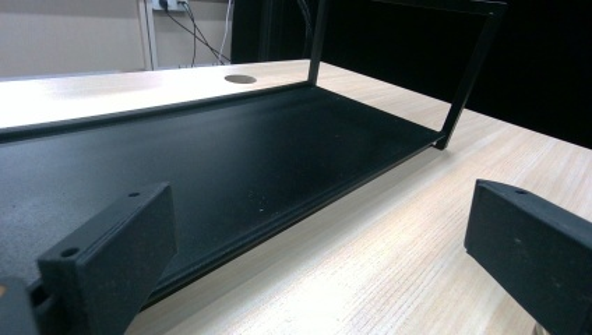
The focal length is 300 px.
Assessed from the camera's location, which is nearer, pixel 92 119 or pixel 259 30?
pixel 92 119

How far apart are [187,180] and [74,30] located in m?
1.503

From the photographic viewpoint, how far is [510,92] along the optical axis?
875 millimetres

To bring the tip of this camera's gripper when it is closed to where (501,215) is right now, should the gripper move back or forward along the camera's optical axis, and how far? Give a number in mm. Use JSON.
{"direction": "back", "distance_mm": 32}

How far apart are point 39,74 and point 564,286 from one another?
171.9cm

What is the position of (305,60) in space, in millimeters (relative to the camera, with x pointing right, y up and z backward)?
(24, 241, -684)

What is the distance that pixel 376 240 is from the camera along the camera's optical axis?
20.4 centimetres

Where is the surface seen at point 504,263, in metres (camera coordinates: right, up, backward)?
(0.055, -0.025, -0.079)

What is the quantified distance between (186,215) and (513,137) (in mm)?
433

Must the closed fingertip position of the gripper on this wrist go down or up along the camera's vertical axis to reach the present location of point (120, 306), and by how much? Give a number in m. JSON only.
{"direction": "down", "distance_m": 0.023}

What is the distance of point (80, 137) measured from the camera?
10.08 inches

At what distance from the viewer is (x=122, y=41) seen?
4.723ft

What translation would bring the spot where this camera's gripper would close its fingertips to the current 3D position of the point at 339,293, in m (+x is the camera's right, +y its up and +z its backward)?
(0.014, -0.062, -0.052)

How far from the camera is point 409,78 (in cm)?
106.4

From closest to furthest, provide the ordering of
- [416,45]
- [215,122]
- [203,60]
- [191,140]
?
[191,140], [215,122], [416,45], [203,60]

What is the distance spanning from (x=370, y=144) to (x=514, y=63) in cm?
82.6

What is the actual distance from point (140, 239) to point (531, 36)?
1091 mm

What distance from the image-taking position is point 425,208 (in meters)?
0.242

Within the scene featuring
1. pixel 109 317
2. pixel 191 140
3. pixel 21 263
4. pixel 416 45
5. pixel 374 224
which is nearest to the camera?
pixel 109 317

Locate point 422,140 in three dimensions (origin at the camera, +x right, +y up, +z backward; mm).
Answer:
(140, 29, -331)

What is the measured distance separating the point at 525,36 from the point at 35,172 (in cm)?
109.9

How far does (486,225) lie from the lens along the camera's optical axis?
0.086m

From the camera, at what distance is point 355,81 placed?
0.569m

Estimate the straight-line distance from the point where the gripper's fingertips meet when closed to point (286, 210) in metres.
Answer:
0.096

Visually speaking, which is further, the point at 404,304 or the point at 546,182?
the point at 546,182

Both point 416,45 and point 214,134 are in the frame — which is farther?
point 416,45

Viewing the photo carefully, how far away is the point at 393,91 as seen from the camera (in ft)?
1.795
